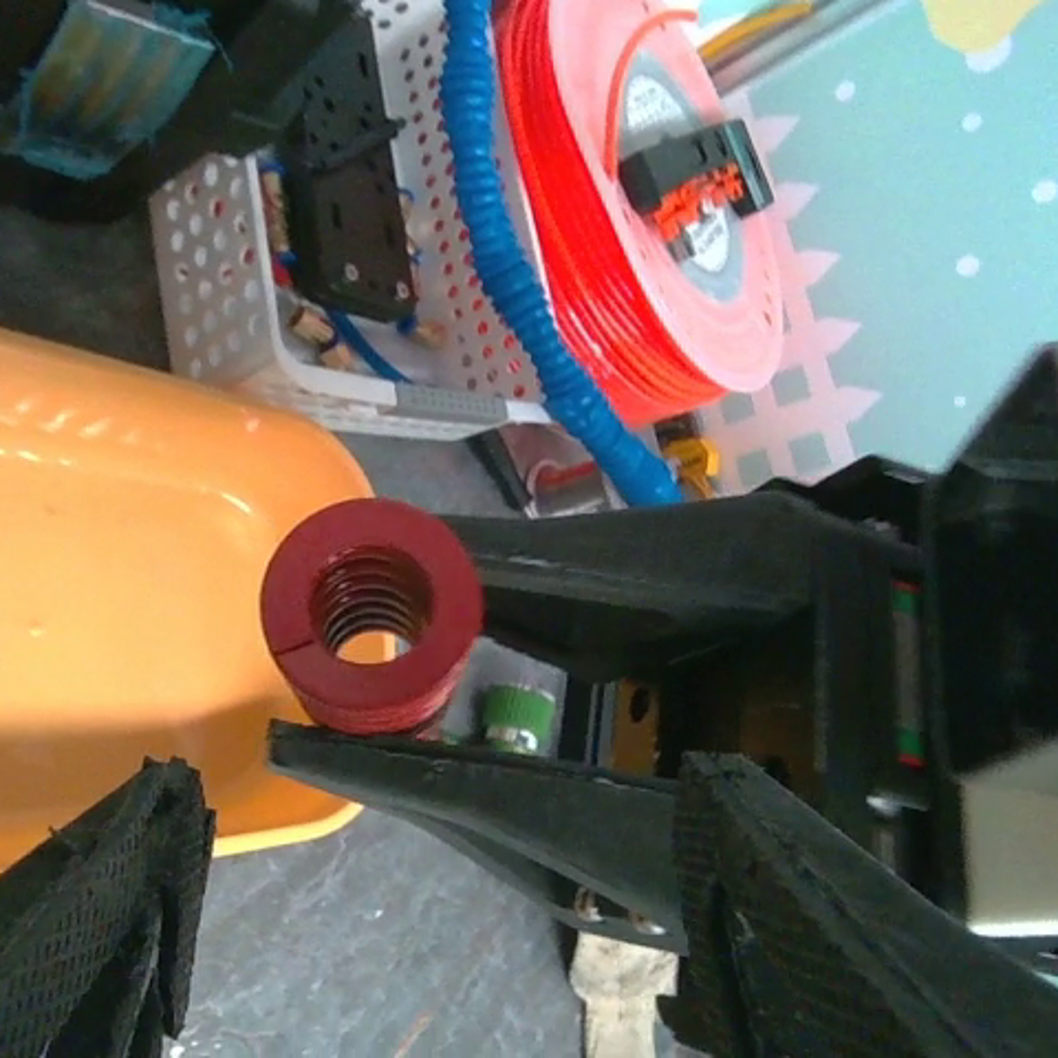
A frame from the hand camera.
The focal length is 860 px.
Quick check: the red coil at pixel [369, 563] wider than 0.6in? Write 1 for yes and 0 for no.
1

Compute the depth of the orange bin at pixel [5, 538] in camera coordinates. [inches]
12.5in

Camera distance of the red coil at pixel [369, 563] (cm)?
13.3cm

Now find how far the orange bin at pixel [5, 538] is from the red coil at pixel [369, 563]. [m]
0.239m

